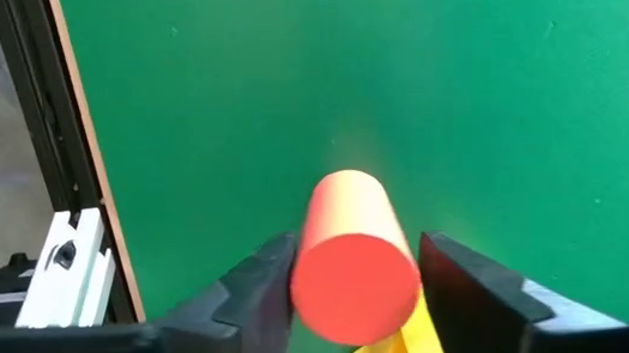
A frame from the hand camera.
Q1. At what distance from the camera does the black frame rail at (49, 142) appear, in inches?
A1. 5.9 in

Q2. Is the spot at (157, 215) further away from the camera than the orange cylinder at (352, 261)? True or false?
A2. True

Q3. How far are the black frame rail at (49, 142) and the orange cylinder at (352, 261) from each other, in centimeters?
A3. 13.0 cm

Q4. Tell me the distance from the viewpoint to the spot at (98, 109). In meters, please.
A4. 0.146 m

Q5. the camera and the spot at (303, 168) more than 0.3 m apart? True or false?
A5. False

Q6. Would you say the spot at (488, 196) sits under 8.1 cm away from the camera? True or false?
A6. False

